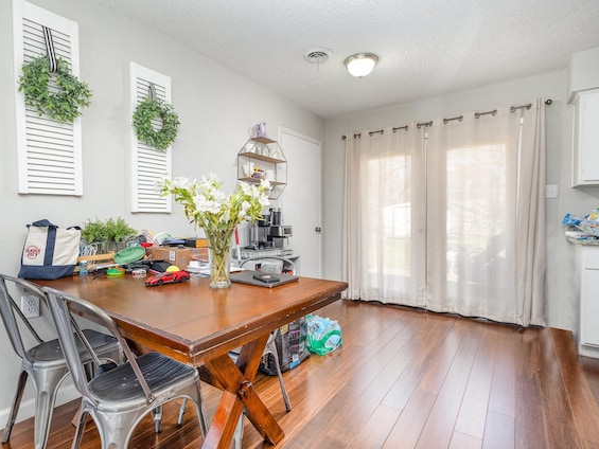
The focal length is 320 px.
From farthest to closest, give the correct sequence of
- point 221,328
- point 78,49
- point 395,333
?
1. point 395,333
2. point 78,49
3. point 221,328

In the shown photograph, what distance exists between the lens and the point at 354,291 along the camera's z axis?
426 centimetres

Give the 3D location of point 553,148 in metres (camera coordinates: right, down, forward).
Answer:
(2.50, -0.75, 3.26)

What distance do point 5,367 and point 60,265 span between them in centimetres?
67

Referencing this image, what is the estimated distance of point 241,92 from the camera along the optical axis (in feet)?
10.4

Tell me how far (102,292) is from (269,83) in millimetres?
2750

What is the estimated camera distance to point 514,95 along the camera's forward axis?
341 centimetres

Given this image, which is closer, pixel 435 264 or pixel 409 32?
pixel 409 32

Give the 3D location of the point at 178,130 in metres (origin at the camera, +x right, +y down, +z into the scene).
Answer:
(-0.98, -0.76, 2.52)

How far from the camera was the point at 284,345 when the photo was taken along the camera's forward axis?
90.7 inches

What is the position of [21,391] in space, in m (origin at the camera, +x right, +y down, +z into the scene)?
(-1.36, 0.82, 1.50)

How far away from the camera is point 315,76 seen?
10.6ft

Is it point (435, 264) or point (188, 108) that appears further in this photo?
point (435, 264)

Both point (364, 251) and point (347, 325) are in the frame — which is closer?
point (347, 325)

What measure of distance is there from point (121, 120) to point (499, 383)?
10.2 ft

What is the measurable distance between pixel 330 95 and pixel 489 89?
5.58 feet

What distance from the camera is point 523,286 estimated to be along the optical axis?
10.8 ft

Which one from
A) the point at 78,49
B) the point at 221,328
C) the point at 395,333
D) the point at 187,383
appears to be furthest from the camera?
the point at 395,333

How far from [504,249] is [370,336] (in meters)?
1.69

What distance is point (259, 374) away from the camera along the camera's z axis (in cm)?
224

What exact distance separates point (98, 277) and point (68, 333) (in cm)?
68

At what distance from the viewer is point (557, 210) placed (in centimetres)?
324

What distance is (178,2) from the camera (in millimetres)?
2072
